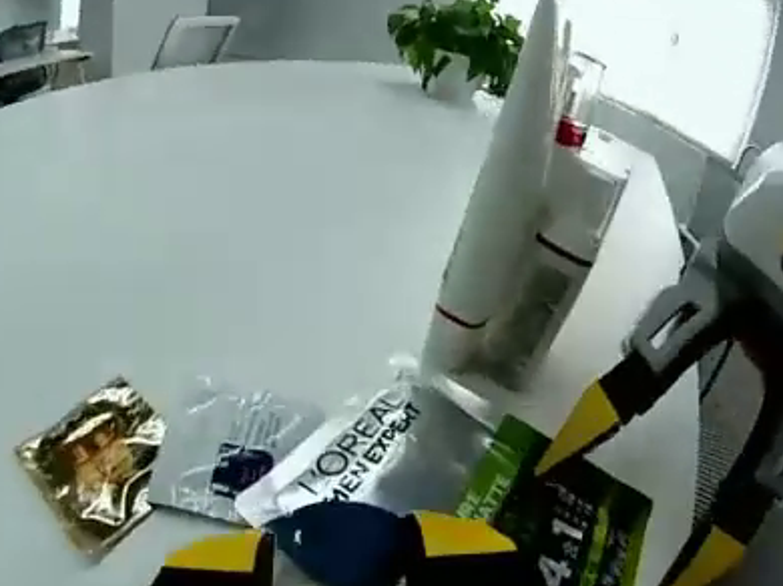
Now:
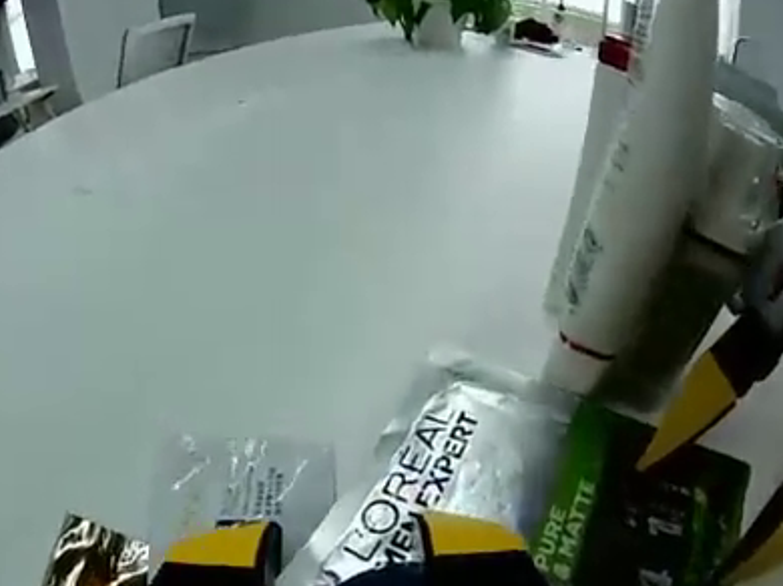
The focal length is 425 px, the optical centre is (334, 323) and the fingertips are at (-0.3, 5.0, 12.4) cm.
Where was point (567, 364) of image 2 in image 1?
[443, 332]
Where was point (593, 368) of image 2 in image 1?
[462, 337]
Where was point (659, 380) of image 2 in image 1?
[522, 361]
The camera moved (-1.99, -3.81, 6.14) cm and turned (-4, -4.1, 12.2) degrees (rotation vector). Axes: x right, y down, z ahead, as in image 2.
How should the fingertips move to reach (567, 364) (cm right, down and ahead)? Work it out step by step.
Match in image 1: (443, 332)
Lens distortion: too large to triangulate
Estimated depth ≈ 13.7 cm
Right of the camera ≈ 8.4 cm
Down from the camera ≈ 1.5 cm
From the fingertips = (right, down, depth) - fingertips = (8.4, 1.5, 13.7) - (-0.3, 5.0, 12.4) = (8.7, -3.5, 1.3) cm
Between the fingers? no
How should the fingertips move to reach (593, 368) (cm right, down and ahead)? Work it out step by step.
Match in image 1: (462, 337)
Lens distortion: too large to triangulate
Estimated depth ≈ 13.0 cm
Right of the camera ≈ 9.2 cm
Down from the camera ≈ 1.6 cm
From the fingertips = (right, down, depth) - fingertips = (9.2, 1.6, 13.0) - (-0.3, 5.0, 12.4) = (9.5, -3.4, 0.6) cm
Between the fingers? no
